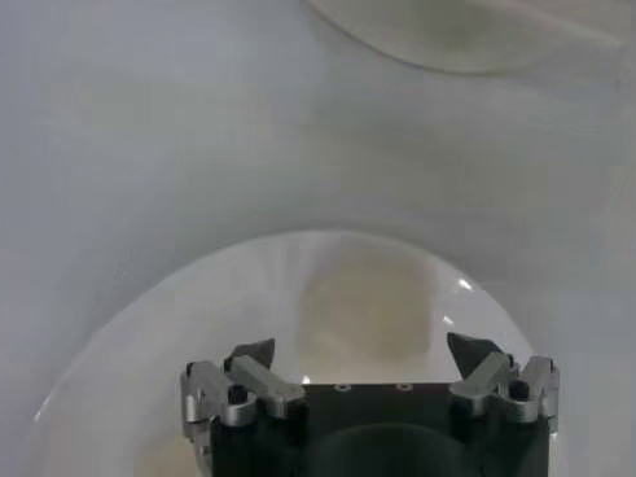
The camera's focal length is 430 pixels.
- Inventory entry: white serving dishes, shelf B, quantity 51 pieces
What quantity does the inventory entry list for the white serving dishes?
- 51 pieces
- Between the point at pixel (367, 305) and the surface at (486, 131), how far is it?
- Looks like 14.3 cm.
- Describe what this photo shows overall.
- A black and silver gripper reaches in from the bottom of the view, above a glossy white round dish on a pale surface. Blurry pale beige patches can be seen in the dish, and part of another pale, curved item shows at the top. The picture is soft and hazy, so fine details are hard to make out.
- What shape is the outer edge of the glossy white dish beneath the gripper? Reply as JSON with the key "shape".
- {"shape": "round"}
